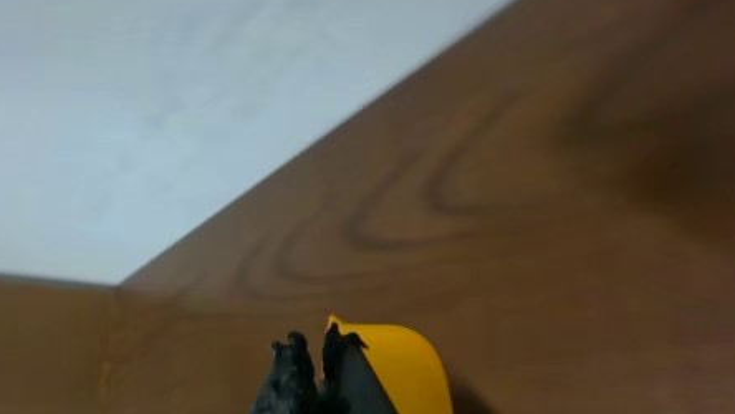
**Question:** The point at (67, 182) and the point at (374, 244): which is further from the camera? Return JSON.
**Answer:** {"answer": "point at (67, 182)"}

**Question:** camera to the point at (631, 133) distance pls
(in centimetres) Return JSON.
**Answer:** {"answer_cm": 28.3}

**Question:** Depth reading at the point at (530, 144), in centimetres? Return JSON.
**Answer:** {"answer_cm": 32.6}

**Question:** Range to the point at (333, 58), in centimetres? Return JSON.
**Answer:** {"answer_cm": 39.8}

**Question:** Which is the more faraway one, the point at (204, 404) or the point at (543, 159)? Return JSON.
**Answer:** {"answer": "point at (204, 404)"}

